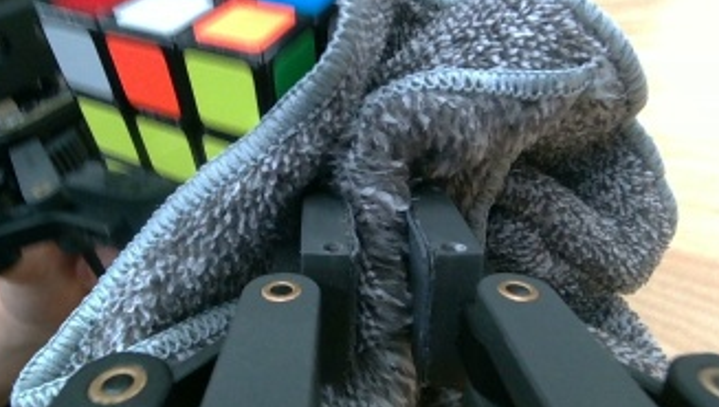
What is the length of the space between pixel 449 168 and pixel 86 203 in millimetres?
90

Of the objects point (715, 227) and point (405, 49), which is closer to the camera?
point (405, 49)

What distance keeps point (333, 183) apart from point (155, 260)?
33mm

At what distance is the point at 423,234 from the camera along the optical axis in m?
0.079

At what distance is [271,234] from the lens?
0.271ft

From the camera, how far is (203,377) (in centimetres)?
6.4

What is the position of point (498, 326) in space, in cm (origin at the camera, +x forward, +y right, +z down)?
(6.6, 1.8, 1.6)

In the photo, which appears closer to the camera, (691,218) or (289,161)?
(289,161)

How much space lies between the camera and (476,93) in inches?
3.28

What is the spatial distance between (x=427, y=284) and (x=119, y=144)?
0.077 m

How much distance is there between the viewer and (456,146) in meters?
0.086

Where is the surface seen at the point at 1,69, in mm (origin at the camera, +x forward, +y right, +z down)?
(155, -123, -46)

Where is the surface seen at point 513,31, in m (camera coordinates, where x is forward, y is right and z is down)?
(0.087, 0.028, -0.031)

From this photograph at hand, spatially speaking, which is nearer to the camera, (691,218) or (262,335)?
(262,335)

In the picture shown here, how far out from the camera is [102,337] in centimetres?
7.4

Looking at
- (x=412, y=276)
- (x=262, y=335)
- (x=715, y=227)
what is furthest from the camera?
(x=715, y=227)

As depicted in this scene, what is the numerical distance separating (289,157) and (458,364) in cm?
4.4

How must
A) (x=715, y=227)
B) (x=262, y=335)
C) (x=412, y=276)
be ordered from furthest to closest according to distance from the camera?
(x=715, y=227) > (x=412, y=276) > (x=262, y=335)

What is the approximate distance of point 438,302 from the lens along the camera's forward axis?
7.7 centimetres

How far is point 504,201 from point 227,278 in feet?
0.189

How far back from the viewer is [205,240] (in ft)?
0.244

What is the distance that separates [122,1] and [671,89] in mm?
370

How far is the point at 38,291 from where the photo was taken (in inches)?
8.11
